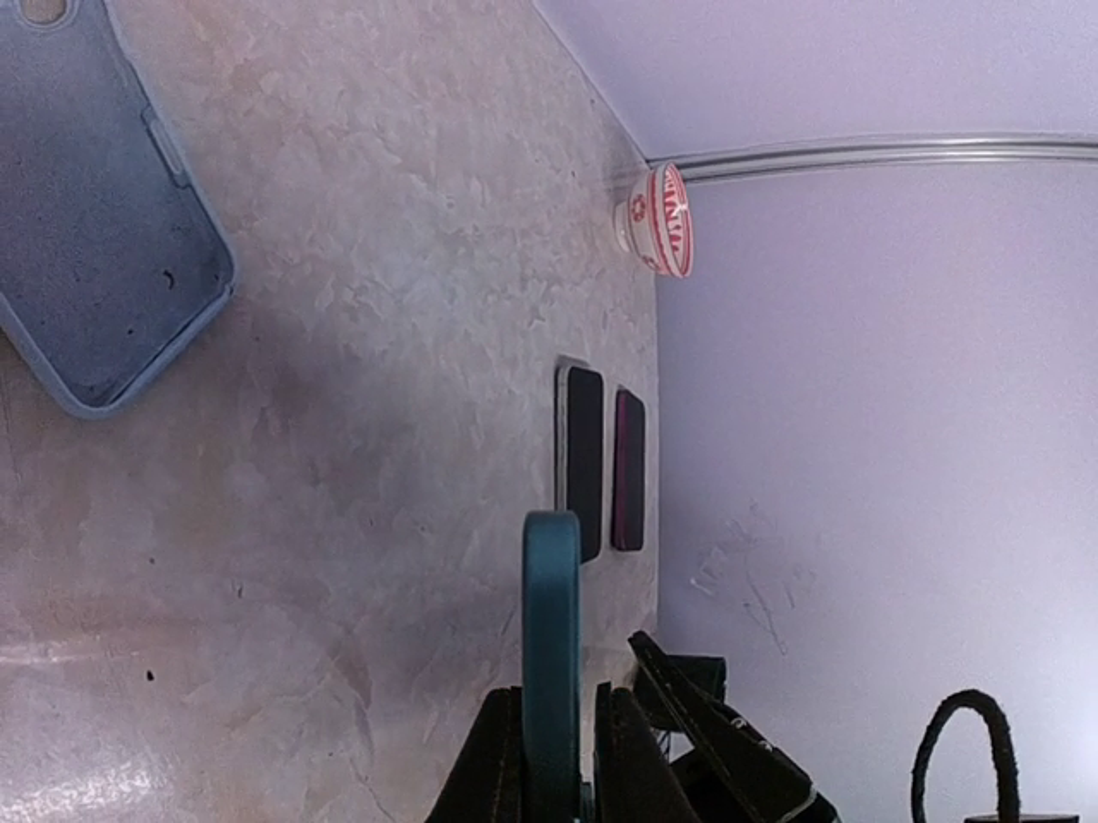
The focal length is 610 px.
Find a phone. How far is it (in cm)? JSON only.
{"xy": [627, 510], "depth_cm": 53.9}
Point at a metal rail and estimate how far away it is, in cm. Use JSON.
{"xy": [851, 153], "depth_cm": 65.8}
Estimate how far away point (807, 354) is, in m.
0.69
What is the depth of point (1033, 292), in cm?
56.6
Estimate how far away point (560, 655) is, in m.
0.08
